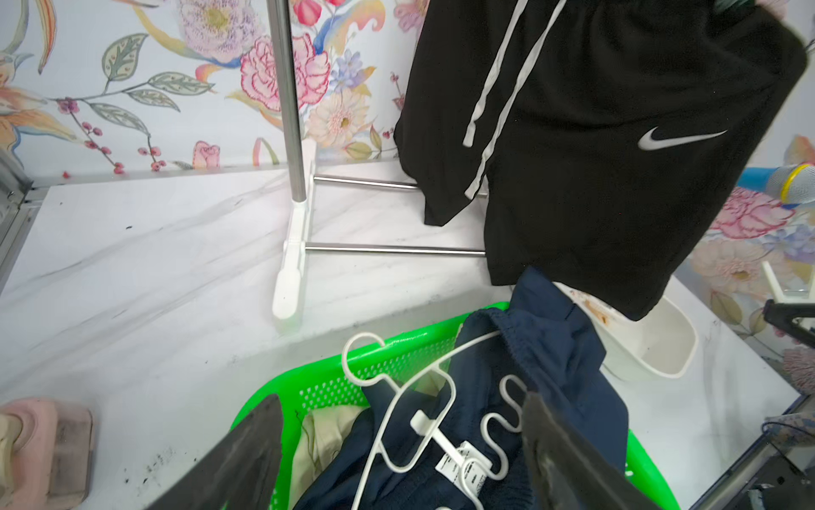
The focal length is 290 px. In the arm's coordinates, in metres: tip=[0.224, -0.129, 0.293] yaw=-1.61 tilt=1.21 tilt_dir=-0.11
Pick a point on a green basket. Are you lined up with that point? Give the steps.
Green basket: pixel (312, 386)
Going straight down, the gripper lands at: (361, 473)
Gap right in the picture ≈ -0.051 m
Gap up in the picture ≈ 0.066 m
Picture right, in the arm's axes = (cos(yaw), sin(yaw)) = (cos(-1.61), sin(-1.61)) = (-0.039, -0.999)
Picture up, in the arm's axes = (-sin(yaw), cos(yaw)) = (0.999, -0.039)
Move = gap right × picture right + gap up × picture up = -0.051 × (-0.039, -0.999) + 0.066 × (0.999, -0.039) = (0.068, 0.048) m
Target = tip + move = (0.224, -0.129) + (0.068, 0.048) = (0.292, -0.081) m
Length of the move = √(0.068² + 0.048²) = 0.083 m
Lined up (within 0.02 m)? 0.083 ≥ 0.02, so no
